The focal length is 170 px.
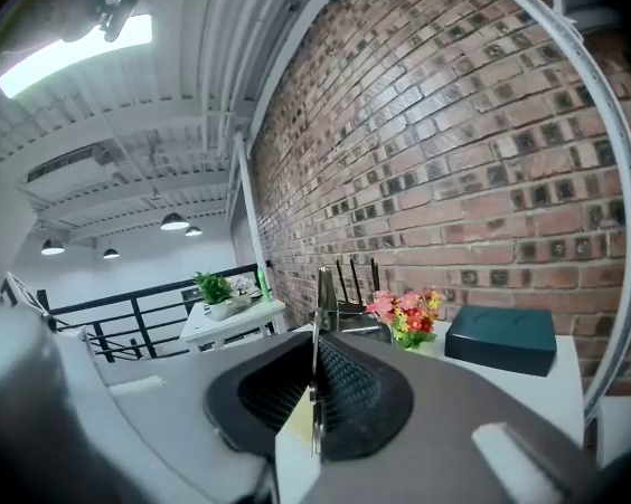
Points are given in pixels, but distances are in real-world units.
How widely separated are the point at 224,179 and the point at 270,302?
2992 mm

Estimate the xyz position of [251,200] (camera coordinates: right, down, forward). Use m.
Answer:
(-0.639, -0.511, 1.582)

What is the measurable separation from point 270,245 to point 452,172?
165.1cm

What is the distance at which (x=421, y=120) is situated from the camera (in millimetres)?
358

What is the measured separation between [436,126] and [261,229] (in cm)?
186.6

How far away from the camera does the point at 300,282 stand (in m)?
1.28

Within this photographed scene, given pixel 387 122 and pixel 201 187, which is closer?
pixel 387 122

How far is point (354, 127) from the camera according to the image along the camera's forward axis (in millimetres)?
563

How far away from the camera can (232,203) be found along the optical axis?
359.0 cm

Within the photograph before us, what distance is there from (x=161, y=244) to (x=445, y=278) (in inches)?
213.43

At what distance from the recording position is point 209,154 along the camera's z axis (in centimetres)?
220.6

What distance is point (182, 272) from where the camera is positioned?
385.3cm

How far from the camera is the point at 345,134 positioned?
0.61 m

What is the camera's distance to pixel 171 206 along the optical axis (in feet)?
11.81

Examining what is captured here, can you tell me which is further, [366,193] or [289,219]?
[289,219]

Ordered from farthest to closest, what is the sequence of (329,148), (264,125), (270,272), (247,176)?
1. (270,272)
2. (247,176)
3. (264,125)
4. (329,148)

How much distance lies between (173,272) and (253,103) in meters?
4.40

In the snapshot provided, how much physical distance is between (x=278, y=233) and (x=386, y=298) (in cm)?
128.2

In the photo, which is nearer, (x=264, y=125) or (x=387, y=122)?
(x=387, y=122)

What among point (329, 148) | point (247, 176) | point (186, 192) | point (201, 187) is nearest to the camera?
point (329, 148)

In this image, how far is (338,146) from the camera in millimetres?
657

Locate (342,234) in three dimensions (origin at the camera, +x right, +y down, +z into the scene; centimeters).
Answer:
(12.5, -8.2, 76.3)

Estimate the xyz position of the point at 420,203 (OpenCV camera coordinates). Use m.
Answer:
(0.307, -0.141, 0.439)
